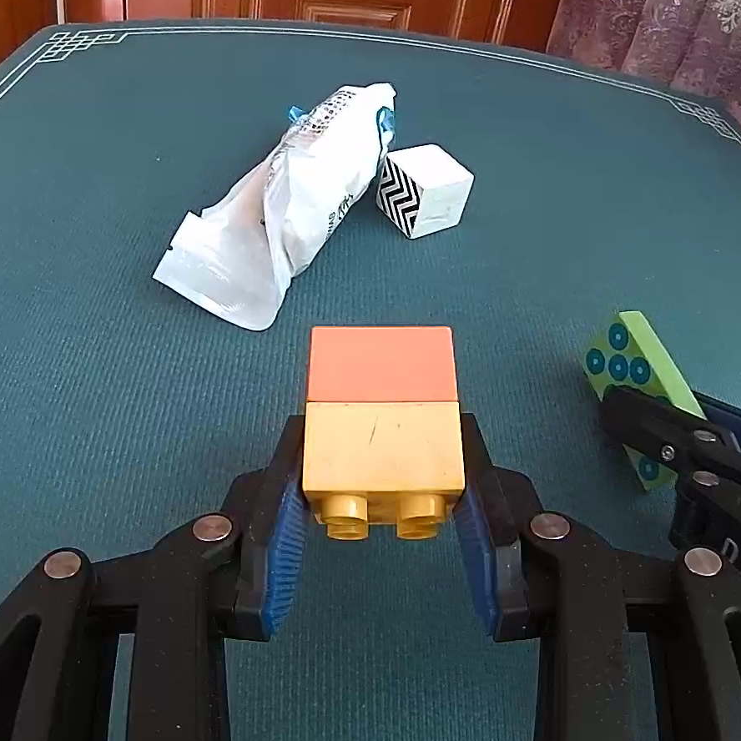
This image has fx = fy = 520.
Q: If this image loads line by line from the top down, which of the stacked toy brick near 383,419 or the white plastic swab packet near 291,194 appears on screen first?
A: the white plastic swab packet
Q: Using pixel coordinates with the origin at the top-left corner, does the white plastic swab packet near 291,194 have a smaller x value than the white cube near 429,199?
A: yes
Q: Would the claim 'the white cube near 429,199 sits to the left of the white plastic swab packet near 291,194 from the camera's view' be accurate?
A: no
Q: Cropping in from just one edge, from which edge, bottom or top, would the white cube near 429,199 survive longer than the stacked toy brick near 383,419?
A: bottom
